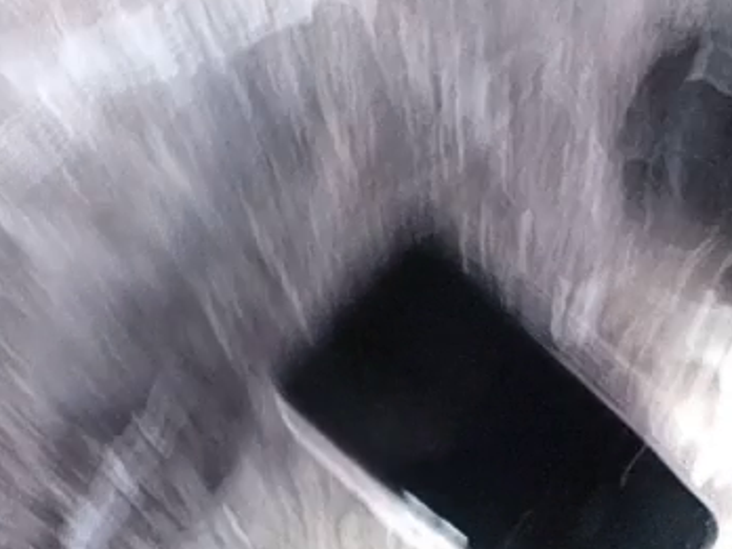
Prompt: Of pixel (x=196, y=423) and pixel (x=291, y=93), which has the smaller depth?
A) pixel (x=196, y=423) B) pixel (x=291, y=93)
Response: A

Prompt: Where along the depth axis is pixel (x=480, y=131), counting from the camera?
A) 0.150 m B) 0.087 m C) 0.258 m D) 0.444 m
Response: C

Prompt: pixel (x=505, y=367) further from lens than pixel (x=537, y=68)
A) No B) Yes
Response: A

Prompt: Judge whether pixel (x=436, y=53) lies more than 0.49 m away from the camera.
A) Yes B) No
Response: B

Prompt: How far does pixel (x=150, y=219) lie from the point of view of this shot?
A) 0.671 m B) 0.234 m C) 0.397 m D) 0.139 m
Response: B

